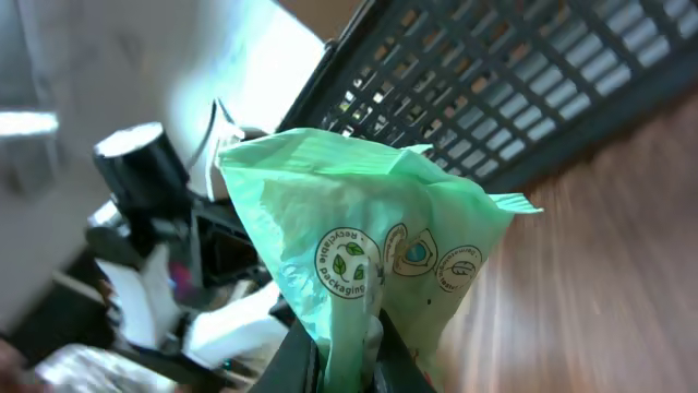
the packet @ <365, 228> distance from lens - 8 cm
sensor-to-spot at pixel <671, 263> distance - 25 cm
3D dist the spot at pixel <671, 263> to the packet @ <365, 228> - 29 cm
far object the spot at pixel <541, 285> vs the spot at pixel <274, 331> - the spot at pixel <274, 331>
lens-to-spot at pixel <390, 26> distance - 33 cm
closer one (the spot at pixel <245, 31>, the spot at pixel <365, 218>) - the spot at pixel <365, 218>
depth to the spot at pixel <25, 152> - 300 cm
spatial distance the spot at pixel <541, 285> to the spot at pixel <25, 152> - 399 cm
